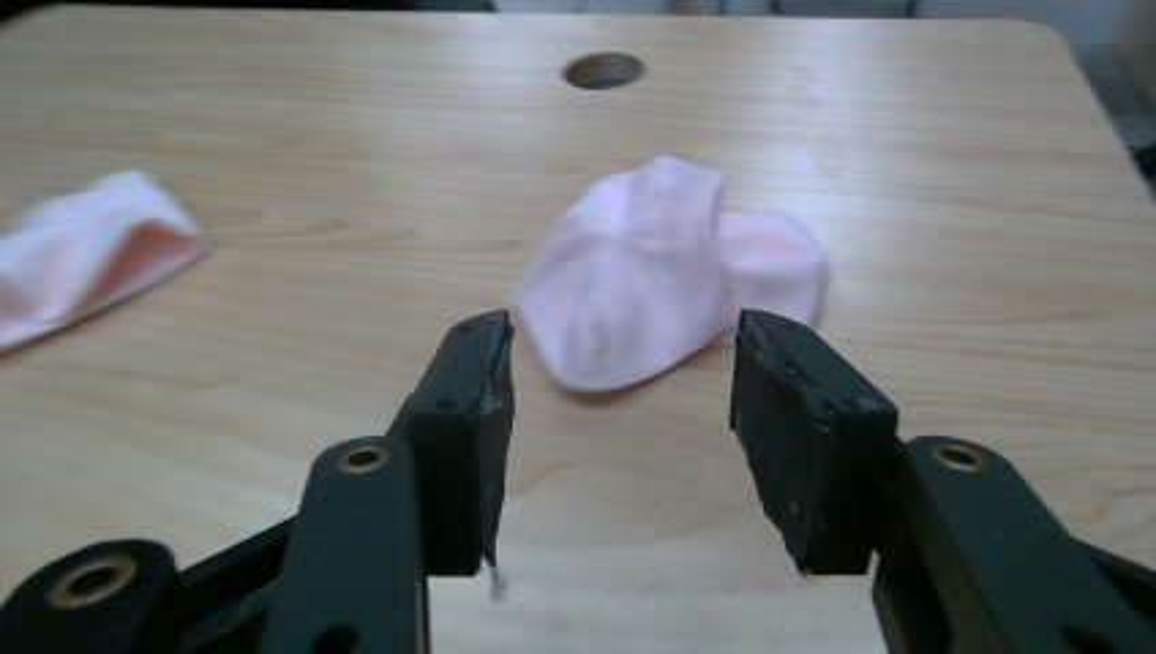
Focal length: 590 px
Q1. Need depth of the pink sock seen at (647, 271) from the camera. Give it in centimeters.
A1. 20.5 centimeters

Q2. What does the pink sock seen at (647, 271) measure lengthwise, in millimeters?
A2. 113 millimeters

